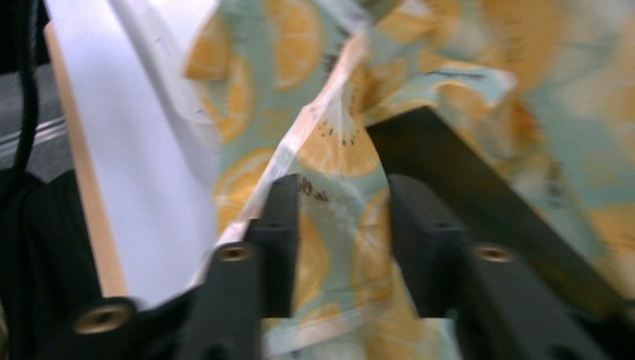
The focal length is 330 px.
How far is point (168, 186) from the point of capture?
21.0cm

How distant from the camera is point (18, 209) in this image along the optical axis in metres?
0.285

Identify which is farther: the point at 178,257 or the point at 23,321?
the point at 23,321

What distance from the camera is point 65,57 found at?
11.60 inches

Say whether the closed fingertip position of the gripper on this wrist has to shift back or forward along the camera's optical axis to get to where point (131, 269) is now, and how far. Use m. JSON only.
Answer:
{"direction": "forward", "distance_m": 0.067}

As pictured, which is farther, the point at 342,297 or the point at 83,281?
the point at 83,281

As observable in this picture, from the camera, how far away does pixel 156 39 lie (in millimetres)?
308

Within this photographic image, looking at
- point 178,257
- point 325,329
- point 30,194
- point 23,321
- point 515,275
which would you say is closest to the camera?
point 515,275

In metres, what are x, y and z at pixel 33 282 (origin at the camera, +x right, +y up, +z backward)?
(-0.220, -0.080, -0.251)

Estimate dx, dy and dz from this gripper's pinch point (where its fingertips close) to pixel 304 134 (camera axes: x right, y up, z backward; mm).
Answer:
(-13, 22, 0)

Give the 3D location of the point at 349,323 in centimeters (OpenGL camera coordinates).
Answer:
(1.0, -4.2, -9.5)

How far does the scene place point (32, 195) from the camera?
0.968 feet

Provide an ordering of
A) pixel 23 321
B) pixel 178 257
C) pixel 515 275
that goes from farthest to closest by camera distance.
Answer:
pixel 23 321 > pixel 178 257 > pixel 515 275

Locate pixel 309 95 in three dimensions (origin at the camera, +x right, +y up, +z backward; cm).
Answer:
(-0.4, 4.5, -17.5)

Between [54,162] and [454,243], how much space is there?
127.4cm

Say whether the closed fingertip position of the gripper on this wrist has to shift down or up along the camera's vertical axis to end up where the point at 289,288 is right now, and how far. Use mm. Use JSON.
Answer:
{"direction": "down", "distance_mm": 19}

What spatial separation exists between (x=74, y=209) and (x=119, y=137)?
0.334ft

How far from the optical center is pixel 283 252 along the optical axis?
74 mm

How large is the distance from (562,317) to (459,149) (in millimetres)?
116

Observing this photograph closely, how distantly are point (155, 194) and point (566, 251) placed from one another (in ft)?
0.701

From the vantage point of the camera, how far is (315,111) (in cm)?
12.1

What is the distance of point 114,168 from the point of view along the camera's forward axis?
22.0 cm

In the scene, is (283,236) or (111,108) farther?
(111,108)

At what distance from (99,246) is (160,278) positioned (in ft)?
0.172

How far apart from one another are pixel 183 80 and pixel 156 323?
0.822 ft

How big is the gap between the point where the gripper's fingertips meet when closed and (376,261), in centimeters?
2.5

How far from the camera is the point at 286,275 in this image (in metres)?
0.076
